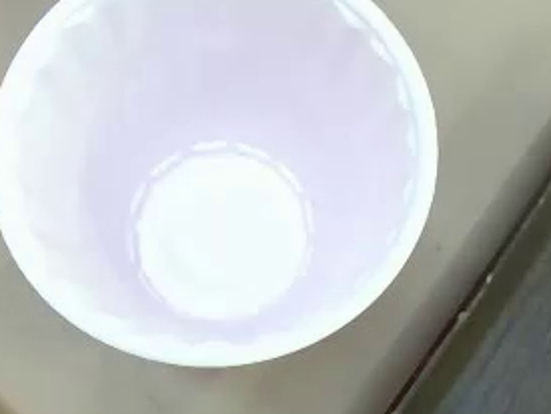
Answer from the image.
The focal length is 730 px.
- The surface at (303, 373) closer than 20 inches to the lens?
- Yep.
- ok so the surface at (53, 253) and the surface at (181, 221), which one is further away from the camera in this shot
- The surface at (181, 221).
- The surface at (141, 39) nearer to the lens than the surface at (477, 259)?
- Yep.
- Is the surface at (255, 77) more in the foreground than the surface at (415, 155)?
- Nope.
- Checking: how far is the surface at (141, 39) from the surface at (181, 221)?
- 3.5 inches.
- The surface at (415, 155) from the surface at (477, 259), distance?
- 4.6 inches.
